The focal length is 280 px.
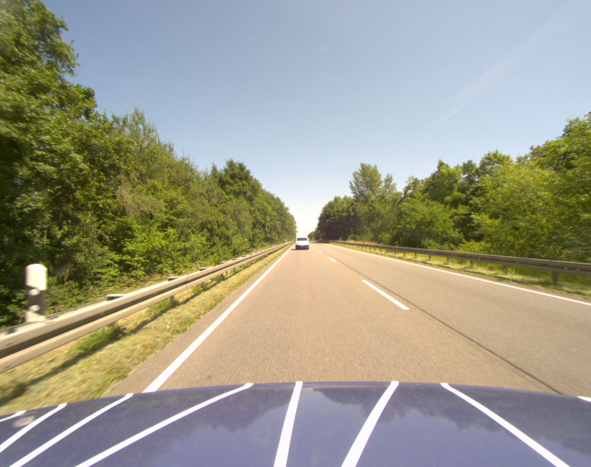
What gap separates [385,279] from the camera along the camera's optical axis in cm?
1078

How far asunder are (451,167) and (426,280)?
89.9 feet

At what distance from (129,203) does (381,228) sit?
5370 cm

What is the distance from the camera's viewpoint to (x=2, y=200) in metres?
6.18

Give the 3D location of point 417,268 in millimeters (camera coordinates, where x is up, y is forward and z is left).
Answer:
(-1734, 13893, -6091)

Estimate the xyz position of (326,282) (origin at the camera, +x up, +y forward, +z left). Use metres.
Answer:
(-1.81, 10.29, -1.16)

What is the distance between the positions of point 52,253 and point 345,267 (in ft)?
38.8

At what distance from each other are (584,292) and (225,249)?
19.7 m

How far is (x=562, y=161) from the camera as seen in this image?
22338mm

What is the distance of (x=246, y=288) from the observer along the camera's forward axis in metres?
9.56

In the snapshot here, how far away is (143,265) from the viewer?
1232 cm

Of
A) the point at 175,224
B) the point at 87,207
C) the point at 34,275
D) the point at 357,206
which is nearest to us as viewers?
the point at 34,275

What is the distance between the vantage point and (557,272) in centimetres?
764

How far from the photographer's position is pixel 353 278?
36.3ft

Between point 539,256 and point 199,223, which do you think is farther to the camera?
point 199,223

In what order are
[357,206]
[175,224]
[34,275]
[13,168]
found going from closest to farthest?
[13,168]
[34,275]
[175,224]
[357,206]

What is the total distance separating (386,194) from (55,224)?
241ft

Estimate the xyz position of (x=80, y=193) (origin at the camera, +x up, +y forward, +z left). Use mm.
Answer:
(1137, 8353, 6221)

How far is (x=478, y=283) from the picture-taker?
30.8ft

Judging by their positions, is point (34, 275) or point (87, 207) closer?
point (34, 275)

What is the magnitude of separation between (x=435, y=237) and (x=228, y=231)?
19.1 m

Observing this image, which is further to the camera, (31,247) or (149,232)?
(149,232)

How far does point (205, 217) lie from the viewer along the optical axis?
21.3 metres
